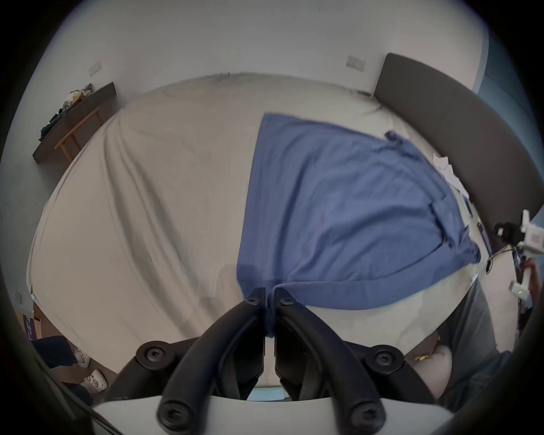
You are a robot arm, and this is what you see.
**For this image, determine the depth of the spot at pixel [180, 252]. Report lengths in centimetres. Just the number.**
19.9

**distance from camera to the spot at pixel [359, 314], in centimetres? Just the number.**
17.7

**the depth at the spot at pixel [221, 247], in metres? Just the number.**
0.208

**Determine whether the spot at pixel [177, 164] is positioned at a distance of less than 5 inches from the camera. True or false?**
false

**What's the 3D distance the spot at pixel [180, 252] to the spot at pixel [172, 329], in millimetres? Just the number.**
108

